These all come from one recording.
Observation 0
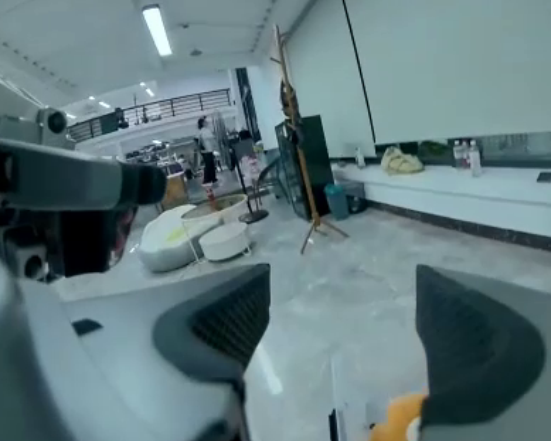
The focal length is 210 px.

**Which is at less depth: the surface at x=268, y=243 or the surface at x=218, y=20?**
surface at x=268, y=243

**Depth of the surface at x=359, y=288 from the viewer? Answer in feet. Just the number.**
3.6

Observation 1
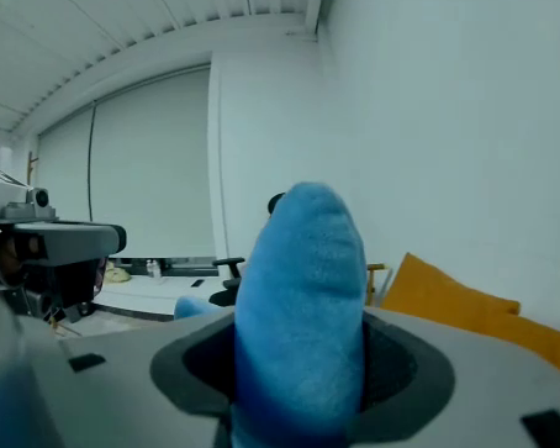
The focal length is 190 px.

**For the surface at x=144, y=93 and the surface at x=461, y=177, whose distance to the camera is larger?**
surface at x=144, y=93

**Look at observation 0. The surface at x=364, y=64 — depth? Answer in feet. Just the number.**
4.9

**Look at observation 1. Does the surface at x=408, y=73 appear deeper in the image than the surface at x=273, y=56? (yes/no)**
No.

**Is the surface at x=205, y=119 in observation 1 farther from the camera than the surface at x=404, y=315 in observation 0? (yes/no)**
Yes.

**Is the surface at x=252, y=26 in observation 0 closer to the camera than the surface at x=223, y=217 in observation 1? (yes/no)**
No.

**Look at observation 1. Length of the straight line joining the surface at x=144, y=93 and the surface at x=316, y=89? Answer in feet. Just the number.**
6.0

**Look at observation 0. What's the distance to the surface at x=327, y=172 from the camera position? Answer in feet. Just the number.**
6.8

